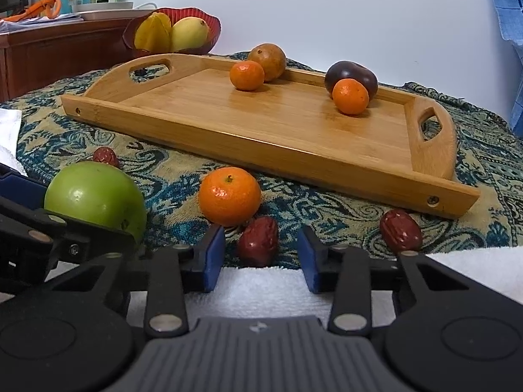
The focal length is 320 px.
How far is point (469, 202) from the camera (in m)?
0.174
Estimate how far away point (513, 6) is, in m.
0.502
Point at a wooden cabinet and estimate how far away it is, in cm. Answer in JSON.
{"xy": [9, 64], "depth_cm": 43.0}
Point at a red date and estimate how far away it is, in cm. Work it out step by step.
Pixel: (258, 242)
Edge pixels: (237, 241), (278, 241)
Size in the image = 278 - 237 = 41 px
Physical size ≈ 2.1 cm
Depth = focal length * physical size / size in the image = 320 * 2.1 / 41 = 16.4 cm
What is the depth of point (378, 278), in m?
0.085
